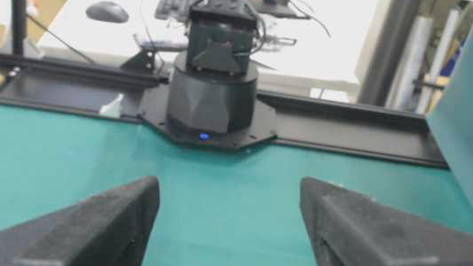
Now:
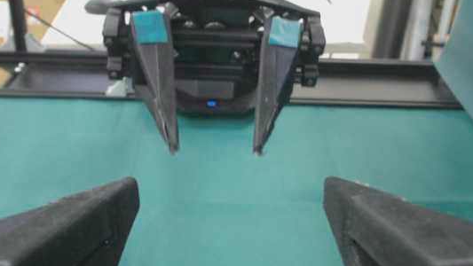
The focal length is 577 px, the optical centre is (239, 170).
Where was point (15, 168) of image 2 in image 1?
[1, 183]
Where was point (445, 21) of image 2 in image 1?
[438, 62]
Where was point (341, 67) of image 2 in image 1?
[333, 110]
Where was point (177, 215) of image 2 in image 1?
[159, 253]
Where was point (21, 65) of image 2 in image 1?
[16, 69]
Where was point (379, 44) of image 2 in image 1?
[371, 77]
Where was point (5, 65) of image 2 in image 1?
[0, 67]
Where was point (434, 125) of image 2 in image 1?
[419, 183]
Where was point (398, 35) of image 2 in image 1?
[390, 69]
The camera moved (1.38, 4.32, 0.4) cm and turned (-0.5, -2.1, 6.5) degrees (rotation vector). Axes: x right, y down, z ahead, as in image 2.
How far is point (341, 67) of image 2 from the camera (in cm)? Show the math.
Match in image 1: (333, 110)
Lens distortion: small
Corrected for the turn = (333, 110) rotated by (0.5, 2.1, -6.5) degrees = (347, 93)
Disparity in y = 93 - 67 = 26 px
Pixels from centre = 93 - 170 = -77 px
Depth = (focal length · move down - pixels from centre · move ahead) / disparity = (577 · 4.32 - (-77) · 0.4) / 26 = (2492.64 - (-30.8)) / 26 = 2523.44 / 26 = 97.1 cm
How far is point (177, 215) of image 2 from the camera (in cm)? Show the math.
Match in image 1: (159, 253)
Lens distortion: small
Corrected for the turn = (159, 253) rotated by (0.5, 2.1, -6.5) degrees = (190, 255)
Disparity in y = 255 - 215 = 40 px
Pixels from centre = 255 - 170 = 85 px
Depth = (focal length · move down - pixels from centre · move ahead) / disparity = (577 · 4.32 - 85 · 0.4) / 40 = (2492.64 - 34) / 40 = 2458.64 / 40 = 61.5 cm
